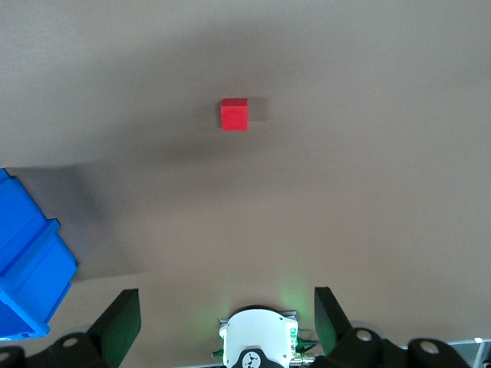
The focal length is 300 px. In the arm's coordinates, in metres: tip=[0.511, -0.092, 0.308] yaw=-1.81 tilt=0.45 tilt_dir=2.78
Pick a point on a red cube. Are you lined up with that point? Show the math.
Red cube: at (234, 114)
Spot straight below the gripper: (249, 111)
Gap right in the picture ~ -0.019 m
Gap up in the picture ~ 0.006 m
Picture right, in the arm's axes = (cos(yaw), sin(yaw)) = (cos(-1.81), sin(-1.81)) = (-0.237, -0.972)
Picture up, in the arm's axes = (-sin(yaw), cos(yaw)) = (0.972, -0.237)
Move = gap right * picture right + gap up * picture up = -0.019 * (-0.237, -0.972) + 0.006 * (0.972, -0.237) = (0.010, 0.017) m
Goal = tip + move = (0.511, -0.092) + (0.010, 0.017) = (0.521, -0.075) m
Distance to move = sqrt(0.010**2 + 0.017**2) = 0.01972 m
Lined up (within 0.02 m)? 0.01972 < 0.02, so yes
